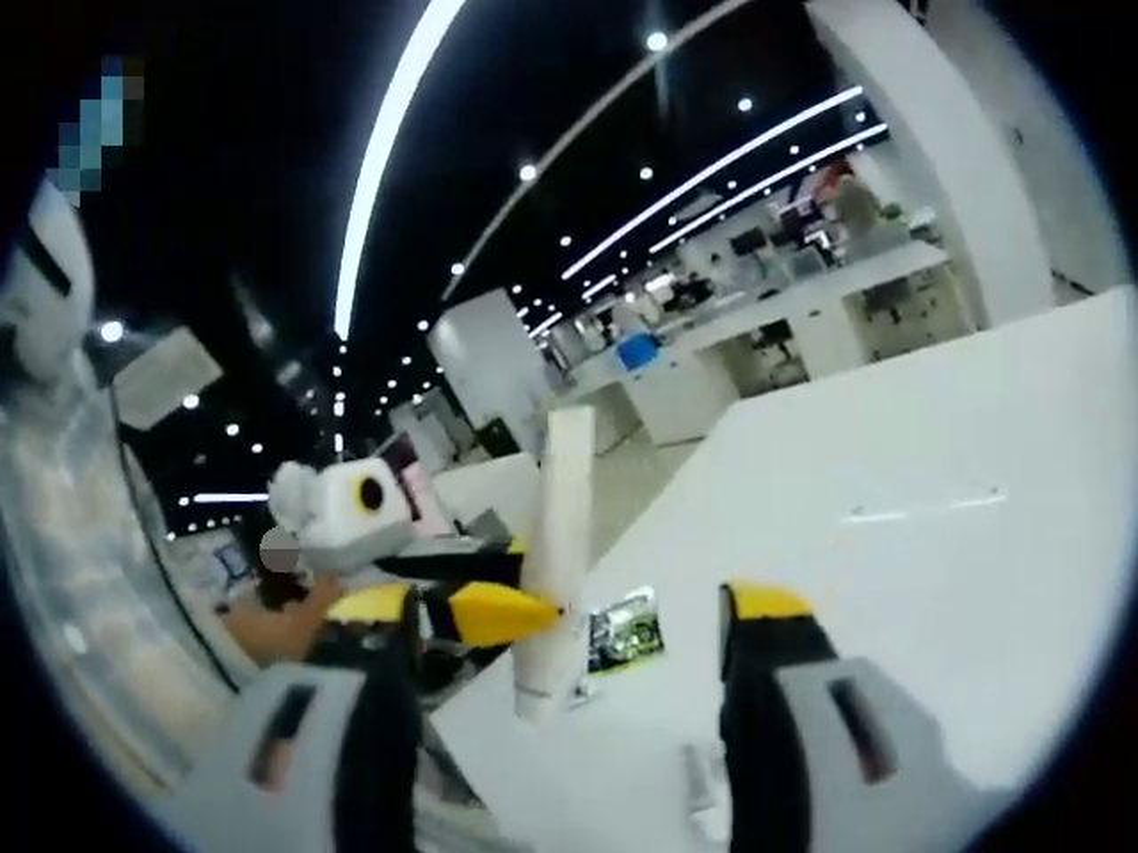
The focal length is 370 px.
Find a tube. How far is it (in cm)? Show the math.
Position in the image: (560, 516)
Endpoints: (523, 561), (591, 564)
Apparent size = sqrt((591 - 523)^2 + (564 - 561)^2) = 68 px
Physical size ≈ 3.1 cm
Distance = focal length * physical size / apparent size = 370 * 3.1 / 68 = 16.9 cm
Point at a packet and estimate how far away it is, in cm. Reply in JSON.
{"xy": [625, 631], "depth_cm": 48.1}
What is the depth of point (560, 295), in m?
4.990
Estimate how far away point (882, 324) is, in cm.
210.8
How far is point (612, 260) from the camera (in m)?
4.904
